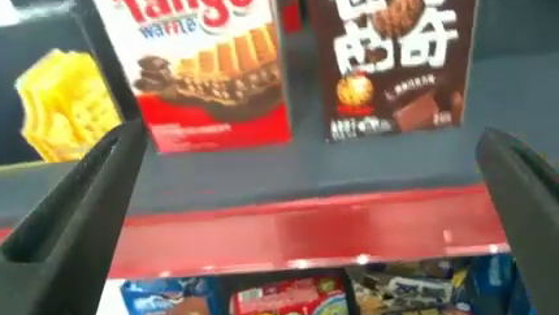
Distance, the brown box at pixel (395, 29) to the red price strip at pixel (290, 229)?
13.2 centimetres

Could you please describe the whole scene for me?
A gripper with two dark fingers, one at each side of the view, is facing a store-style shelf of packaged snacks. On the dark upper shelf there are a red and white box with waffle pictures, a brown box with large white characters, and a package with a yellow waffle-like picture at the left. A red strip runs along the shelf's front edge, and more colorful packages can be seen below it.

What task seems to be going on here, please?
Possibly picking or placing snack boxes

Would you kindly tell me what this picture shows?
It shows a slightly blurry gripper's-eye view of snack packages on a dark shelf with a red front edge, with more packages underneath.

